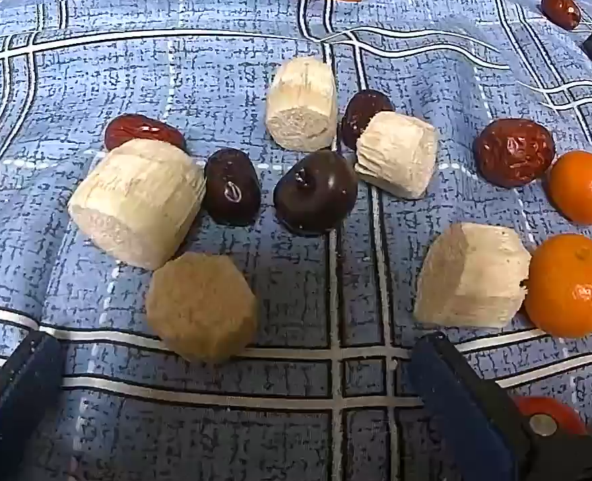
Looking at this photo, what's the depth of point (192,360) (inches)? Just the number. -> 4.1
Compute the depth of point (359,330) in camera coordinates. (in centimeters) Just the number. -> 11.9
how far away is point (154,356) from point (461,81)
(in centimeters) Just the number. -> 17.5
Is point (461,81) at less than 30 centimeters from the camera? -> Yep
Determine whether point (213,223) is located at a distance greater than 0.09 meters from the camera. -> Yep
